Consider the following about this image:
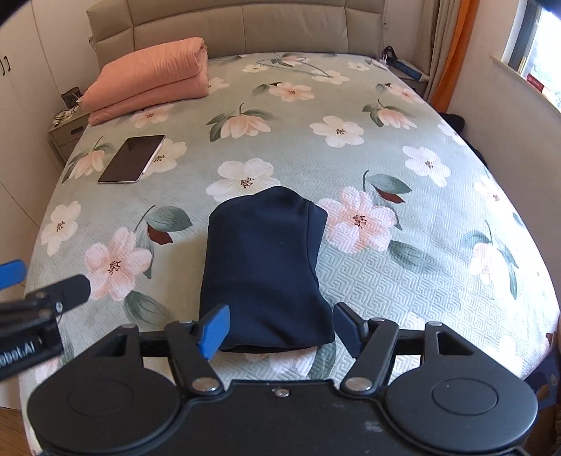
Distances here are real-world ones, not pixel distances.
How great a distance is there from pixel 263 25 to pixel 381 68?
0.766 metres

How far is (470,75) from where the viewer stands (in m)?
1.106

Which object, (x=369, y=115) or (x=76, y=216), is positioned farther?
(x=369, y=115)

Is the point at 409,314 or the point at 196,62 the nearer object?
the point at 409,314

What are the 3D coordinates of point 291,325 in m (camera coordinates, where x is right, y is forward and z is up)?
(0.013, 0.442, -0.150)

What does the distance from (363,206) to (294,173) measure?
0.706 ft

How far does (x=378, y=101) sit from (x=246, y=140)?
25.78 inches

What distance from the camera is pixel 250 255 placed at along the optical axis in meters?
0.462

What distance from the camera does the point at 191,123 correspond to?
87.2 centimetres

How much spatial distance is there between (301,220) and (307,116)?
0.572 meters

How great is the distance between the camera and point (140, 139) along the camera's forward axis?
826mm

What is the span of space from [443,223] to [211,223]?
626mm

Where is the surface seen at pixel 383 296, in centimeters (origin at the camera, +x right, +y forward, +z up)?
(22.1, 53.5, -12.3)

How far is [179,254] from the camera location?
0.567m

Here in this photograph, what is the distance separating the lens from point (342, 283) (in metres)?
0.548

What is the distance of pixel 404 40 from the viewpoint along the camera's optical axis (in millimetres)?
1349

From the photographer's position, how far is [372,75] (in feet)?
3.856

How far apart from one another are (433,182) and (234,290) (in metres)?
0.706

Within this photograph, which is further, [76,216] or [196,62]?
[196,62]

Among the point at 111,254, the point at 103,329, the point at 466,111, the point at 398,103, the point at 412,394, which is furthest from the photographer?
the point at 466,111

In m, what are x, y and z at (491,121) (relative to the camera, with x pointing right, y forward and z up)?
(1.304, 1.095, 0.749)

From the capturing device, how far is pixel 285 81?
106.5cm

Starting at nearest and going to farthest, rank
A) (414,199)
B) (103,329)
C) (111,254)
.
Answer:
1. (103,329)
2. (111,254)
3. (414,199)
